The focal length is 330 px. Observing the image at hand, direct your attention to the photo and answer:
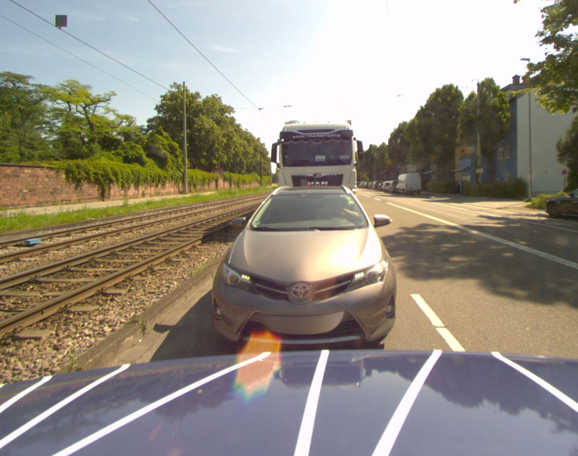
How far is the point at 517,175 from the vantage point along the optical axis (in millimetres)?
28487

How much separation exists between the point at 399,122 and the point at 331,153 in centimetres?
5387

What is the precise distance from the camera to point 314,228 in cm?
576

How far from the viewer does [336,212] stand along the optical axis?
182 inches

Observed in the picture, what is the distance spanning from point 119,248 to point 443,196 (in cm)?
3033

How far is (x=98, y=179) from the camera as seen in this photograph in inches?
868

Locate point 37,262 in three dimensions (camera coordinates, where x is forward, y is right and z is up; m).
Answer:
(7.91, -5.29, -0.68)

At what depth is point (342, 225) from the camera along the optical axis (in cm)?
466

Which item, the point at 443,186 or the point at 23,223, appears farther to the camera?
the point at 443,186

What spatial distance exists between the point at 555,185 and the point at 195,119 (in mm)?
46024

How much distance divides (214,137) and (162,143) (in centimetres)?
1783

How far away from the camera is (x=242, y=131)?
7399cm

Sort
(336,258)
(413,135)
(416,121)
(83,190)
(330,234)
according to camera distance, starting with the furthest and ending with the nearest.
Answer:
(413,135), (416,121), (83,190), (330,234), (336,258)

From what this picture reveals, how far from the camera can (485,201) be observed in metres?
24.7

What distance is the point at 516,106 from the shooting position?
91.1 ft

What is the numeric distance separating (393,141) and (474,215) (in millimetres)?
47878

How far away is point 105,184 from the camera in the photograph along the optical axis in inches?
890

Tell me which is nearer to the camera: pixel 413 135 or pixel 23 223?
pixel 23 223

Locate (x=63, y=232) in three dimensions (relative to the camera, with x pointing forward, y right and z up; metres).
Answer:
(11.85, -7.22, -0.05)

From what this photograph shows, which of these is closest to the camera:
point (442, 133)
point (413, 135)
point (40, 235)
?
point (40, 235)

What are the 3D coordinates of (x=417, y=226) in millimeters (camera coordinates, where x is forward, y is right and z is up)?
(11058, 4457, 40)

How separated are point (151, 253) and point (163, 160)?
24.8 meters
